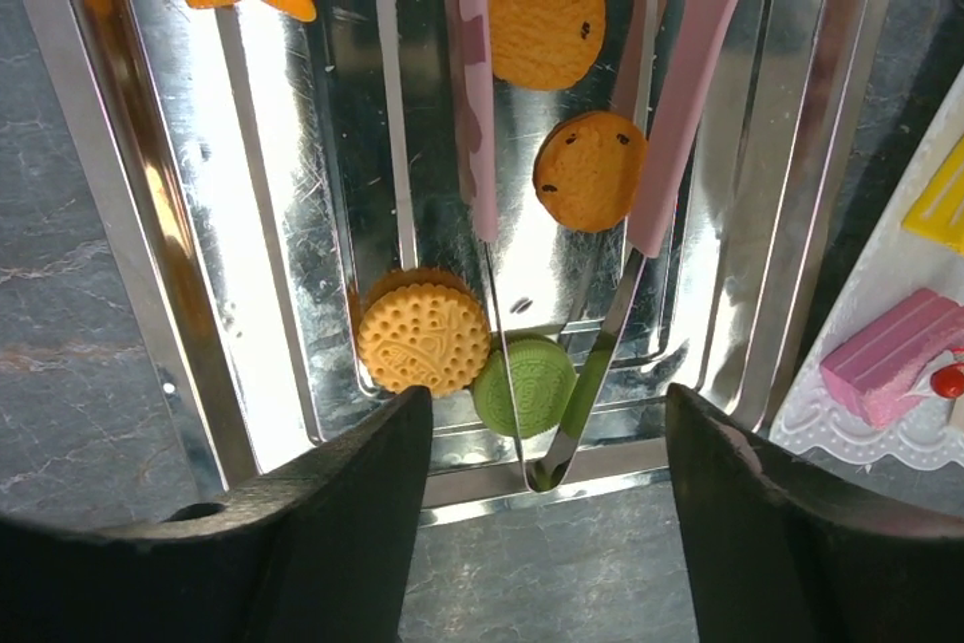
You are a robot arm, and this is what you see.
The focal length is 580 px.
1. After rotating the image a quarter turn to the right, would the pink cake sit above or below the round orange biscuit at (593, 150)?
below
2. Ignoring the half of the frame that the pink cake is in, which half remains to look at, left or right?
left
